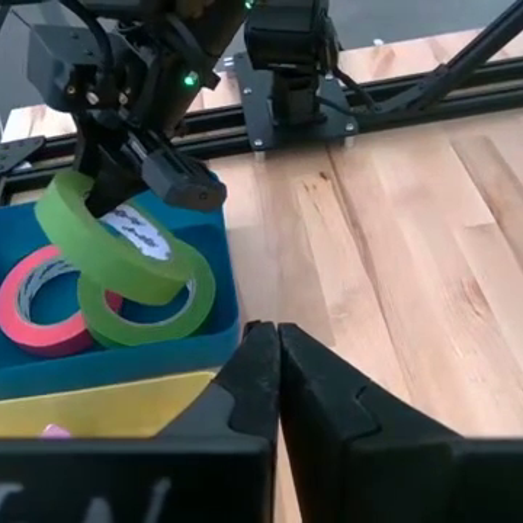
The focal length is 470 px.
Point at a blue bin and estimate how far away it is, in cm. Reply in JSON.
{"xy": [5, 237], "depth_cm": 47.7}
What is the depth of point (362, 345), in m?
0.400
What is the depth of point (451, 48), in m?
0.643
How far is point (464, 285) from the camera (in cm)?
42.2
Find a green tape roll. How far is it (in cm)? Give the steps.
Location: (131, 262)
Endpoints: (39, 199), (182, 287)
Size in pixels = √((182 − 39)² + (287 − 199)²) = 168 px
True size ≈ 11.4 cm
Distance = focal length × true size ÷ size in pixels = 470 × 11.4 ÷ 168 = 31.9 cm
